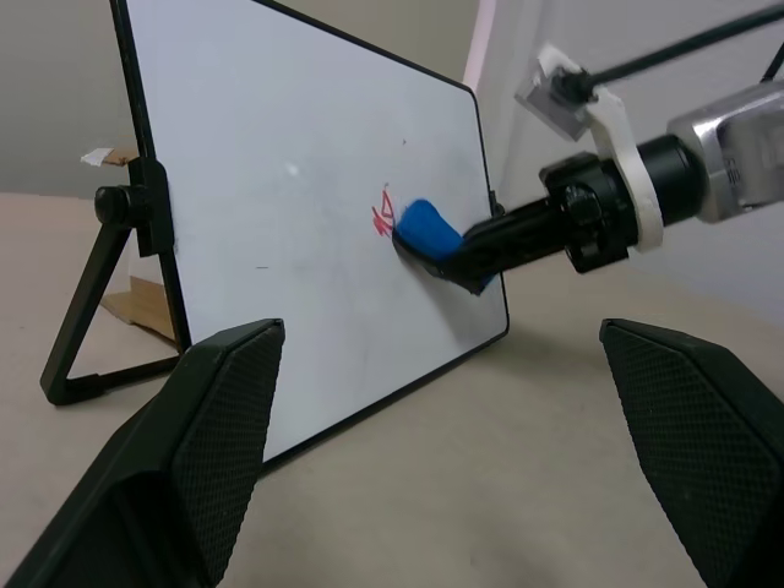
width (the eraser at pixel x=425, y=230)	36 mm.
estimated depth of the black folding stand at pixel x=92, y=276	175 mm.
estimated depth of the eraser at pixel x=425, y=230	275 mm.
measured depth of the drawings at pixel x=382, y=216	266 mm.
